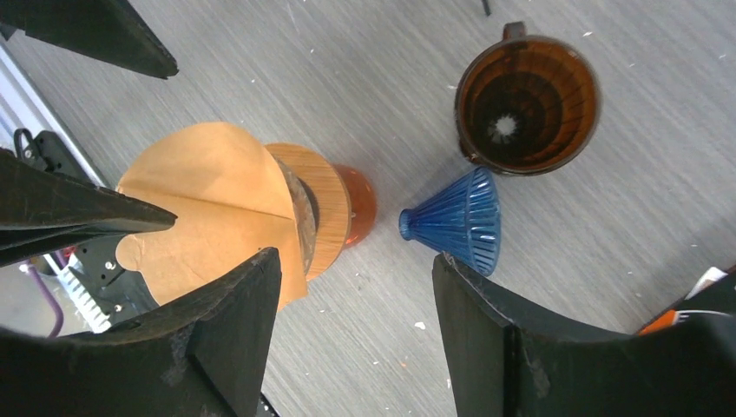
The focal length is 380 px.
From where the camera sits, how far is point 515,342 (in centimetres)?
7.1

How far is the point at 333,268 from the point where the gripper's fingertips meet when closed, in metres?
0.257

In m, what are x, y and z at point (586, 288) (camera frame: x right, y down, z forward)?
(0.212, 0.072, 0.354)

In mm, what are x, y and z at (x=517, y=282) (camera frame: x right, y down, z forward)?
(151, 68, 366)

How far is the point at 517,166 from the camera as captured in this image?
11.50 inches

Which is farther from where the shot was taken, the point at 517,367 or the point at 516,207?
the point at 516,207

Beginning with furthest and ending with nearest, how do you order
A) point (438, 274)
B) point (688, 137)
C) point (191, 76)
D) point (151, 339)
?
point (191, 76), point (688, 137), point (438, 274), point (151, 339)

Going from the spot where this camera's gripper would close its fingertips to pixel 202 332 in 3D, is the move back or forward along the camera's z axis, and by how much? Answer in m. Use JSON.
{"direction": "back", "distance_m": 0.072}

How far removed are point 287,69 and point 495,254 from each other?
11.28 inches

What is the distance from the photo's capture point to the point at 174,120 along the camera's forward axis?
1.415 feet

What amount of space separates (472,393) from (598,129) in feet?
1.109

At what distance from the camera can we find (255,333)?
4.53 inches

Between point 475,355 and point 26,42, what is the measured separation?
63.9 centimetres

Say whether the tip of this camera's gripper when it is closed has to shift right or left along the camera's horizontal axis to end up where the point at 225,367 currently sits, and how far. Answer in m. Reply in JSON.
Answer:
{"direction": "left", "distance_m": 0.030}

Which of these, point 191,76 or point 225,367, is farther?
point 191,76

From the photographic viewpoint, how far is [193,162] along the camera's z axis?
0.198m

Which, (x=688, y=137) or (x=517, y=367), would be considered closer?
(x=517, y=367)

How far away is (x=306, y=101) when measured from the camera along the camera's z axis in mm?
401

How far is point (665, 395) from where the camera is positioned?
4.1 cm

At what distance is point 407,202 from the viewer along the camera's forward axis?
38.4 centimetres

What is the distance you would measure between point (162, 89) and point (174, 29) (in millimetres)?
70

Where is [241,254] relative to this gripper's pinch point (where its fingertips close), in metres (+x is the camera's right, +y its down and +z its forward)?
(-0.073, 0.007, 0.084)

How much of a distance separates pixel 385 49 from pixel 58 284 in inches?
19.17

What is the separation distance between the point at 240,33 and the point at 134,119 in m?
0.164

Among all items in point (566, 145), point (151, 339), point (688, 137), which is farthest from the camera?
point (688, 137)

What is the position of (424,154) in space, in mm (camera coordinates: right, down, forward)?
(62, -60, 379)

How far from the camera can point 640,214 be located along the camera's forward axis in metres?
0.343
